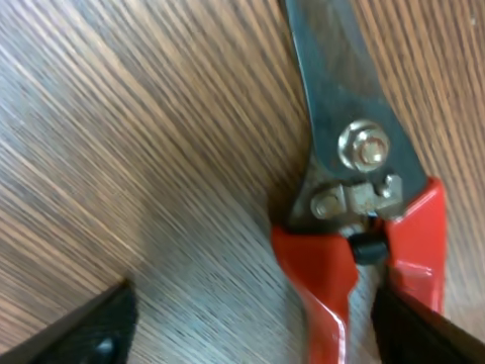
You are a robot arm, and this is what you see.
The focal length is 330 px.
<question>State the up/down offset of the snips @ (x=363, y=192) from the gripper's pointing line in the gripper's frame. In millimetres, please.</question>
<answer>up 29 millimetres</answer>
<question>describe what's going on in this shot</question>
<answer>a pair of snips with red handles and grey metal blades is lying on a brown wood-grain surface, toward the right side of the view. two dark, blurry gripper fingers poke in from the bottom, and there's a soft shadow across the surface.</answer>
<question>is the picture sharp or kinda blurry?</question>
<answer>it's a bit soft and blurry overall, especially the dark shapes along the bottom edge.</answer>
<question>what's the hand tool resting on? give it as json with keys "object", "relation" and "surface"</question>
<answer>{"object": "snips", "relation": "on", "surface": "wood-grain surface"}</answer>
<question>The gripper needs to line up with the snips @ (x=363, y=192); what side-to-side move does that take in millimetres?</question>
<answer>right 31 millimetres</answer>
